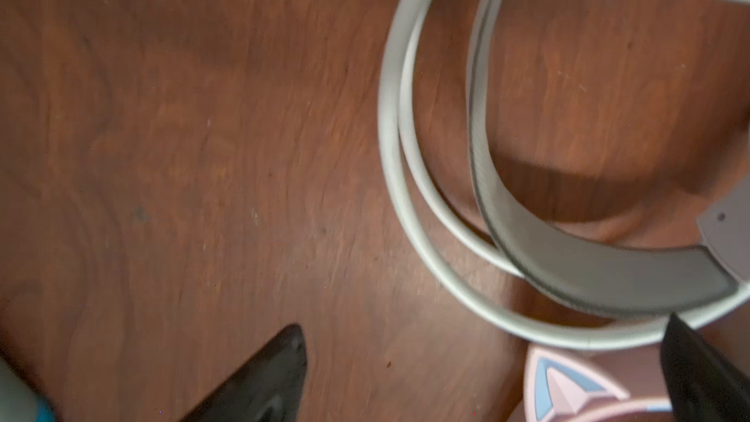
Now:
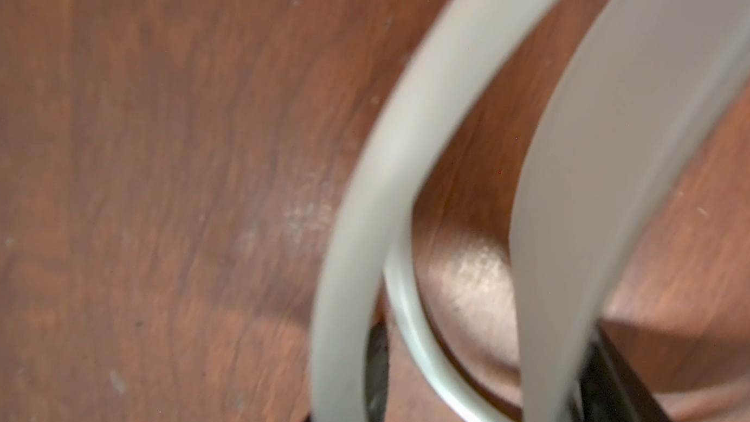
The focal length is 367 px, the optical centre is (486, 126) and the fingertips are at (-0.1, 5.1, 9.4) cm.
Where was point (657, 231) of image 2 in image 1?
[558, 101]
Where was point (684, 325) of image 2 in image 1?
[588, 167]
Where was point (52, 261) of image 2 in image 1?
[228, 135]
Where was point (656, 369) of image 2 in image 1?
[577, 202]
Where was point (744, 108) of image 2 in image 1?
[591, 23]
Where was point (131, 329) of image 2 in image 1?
[265, 178]
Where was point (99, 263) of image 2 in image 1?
[252, 136]
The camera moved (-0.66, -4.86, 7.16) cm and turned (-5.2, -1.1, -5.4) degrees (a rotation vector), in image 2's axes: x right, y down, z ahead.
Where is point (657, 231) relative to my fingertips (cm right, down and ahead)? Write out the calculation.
Same point in image 1: (558, 101)
Lens distortion: small
Corrected for the turn = (558, 101) rotated by (5.2, 1.1, 5.4) degrees = (570, 74)
Shift in y = 74 - 231 = -157 px
Pixels from centre = 74 - 126 = -52 px
Depth = (focal length * move down - pixels from centre * move ahead) / shift = (367 * (-4.86) - (-52) * 7.16) / (-157) = (-1783.62 - (-372.32)) / (-157) = -1411.3 / (-157) = 9.0 cm
Right of the camera ~ 4.2 cm
Down from the camera ~ 2.4 cm
From the fingertips = (right, down, depth) - fingertips = (4.2, 2.4, 9.0) - (-0.1, 5.1, 9.4) = (4.3, -2.7, -0.4) cm
Between the fingers? no
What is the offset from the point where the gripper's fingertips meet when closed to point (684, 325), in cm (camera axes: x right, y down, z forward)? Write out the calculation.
Same point in image 1: (588, 167)
Lens distortion: small
Corrected for the turn = (588, 167) rotated by (5.2, 1.1, 5.4) degrees = (592, 143)
Shift in y = 143 - 325 = -182 px
Pixels from centre = 143 - 126 = 17 px
Depth = (focal length * move down - pixels from centre * move ahead) / shift = (367 * (-4.86) - 17 * 7.16) / (-182) = (-1783.62 - 121.72) / (-182) = -1905.34 / (-182) = 10.5 cm
Right of the camera ~ 5.7 cm
Down from the camera ~ 5.4 cm
From the fingertips = (right, down, depth) - fingertips = (5.7, 5.4, 10.5) - (-0.1, 5.1, 9.4) = (5.8, 0.3, 1.1) cm
Between the fingers? no
